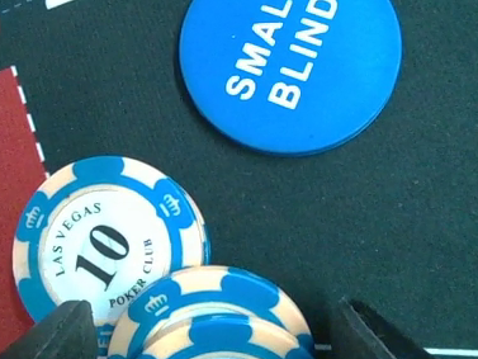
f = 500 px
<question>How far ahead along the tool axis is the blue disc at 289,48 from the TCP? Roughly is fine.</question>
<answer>Around 37 mm.</answer>
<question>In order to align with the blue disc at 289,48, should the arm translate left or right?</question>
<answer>Right.</answer>
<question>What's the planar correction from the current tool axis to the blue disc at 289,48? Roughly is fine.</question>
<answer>Right 17 mm, up 46 mm.</answer>
